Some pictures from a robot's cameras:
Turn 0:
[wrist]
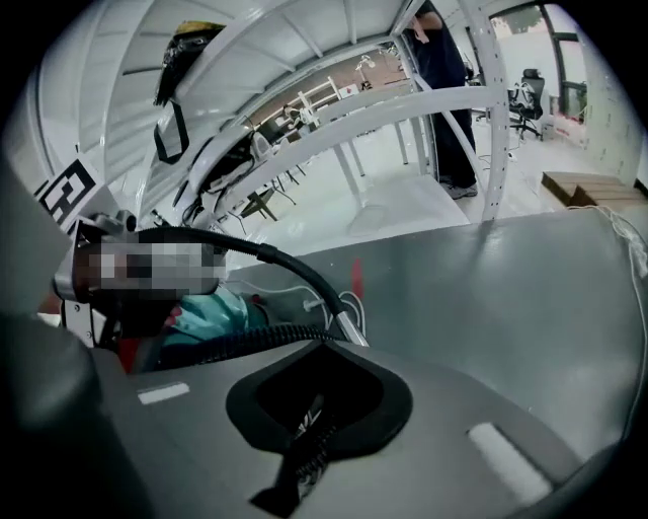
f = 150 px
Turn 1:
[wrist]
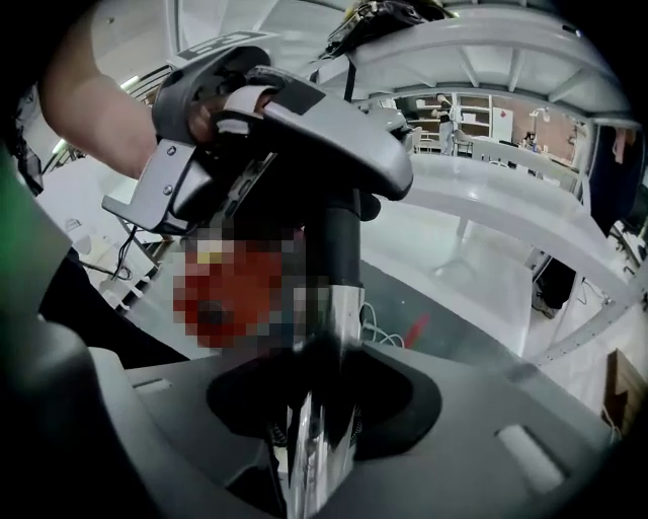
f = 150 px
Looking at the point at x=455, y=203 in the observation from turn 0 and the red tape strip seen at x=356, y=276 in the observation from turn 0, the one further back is the point at x=455, y=203 in the observation from turn 0.
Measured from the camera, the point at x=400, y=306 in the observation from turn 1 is 0.496 metres away.
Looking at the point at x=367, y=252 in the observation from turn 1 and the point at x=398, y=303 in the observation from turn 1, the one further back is the point at x=367, y=252 in the observation from turn 1.
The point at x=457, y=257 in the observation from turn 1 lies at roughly 0.675 metres from the camera.
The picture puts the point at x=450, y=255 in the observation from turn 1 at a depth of 0.700 metres.
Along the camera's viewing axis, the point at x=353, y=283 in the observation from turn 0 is 0.435 metres out.
